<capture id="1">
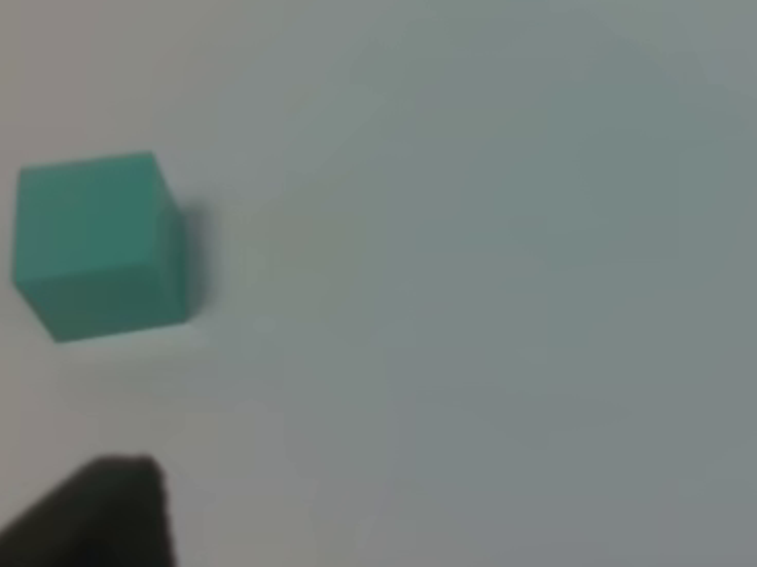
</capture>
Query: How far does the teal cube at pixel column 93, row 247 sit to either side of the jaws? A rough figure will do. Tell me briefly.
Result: Looks like 13 cm left.
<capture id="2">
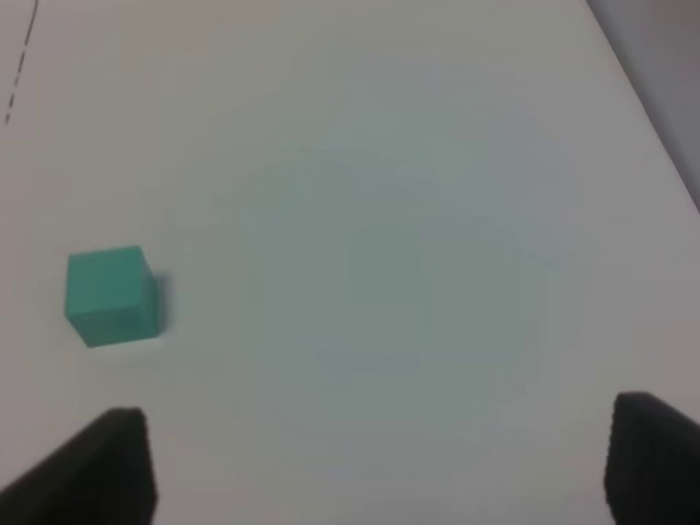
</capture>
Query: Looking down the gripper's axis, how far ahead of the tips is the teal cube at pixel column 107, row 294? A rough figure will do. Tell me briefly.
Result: 25 cm or so.
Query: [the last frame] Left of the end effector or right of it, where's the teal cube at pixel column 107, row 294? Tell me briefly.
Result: It's left for the teal cube at pixel column 107, row 294.
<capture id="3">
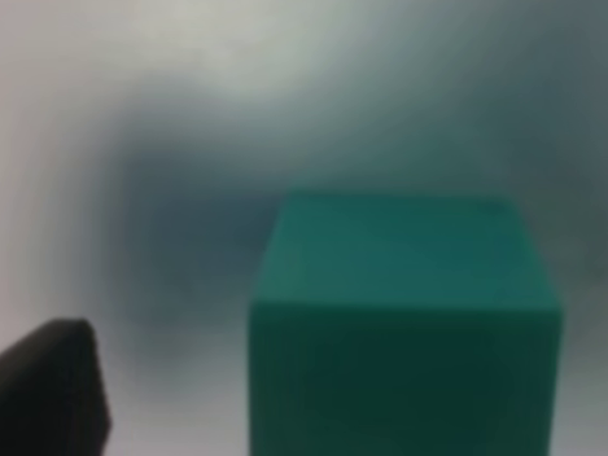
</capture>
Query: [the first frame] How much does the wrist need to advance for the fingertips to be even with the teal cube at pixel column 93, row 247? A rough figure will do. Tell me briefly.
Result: 25 cm in the pointing direction.
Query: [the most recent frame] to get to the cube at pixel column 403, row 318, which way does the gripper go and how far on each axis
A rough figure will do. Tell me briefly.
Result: 0 cm left, 1 cm up and 1 cm back.
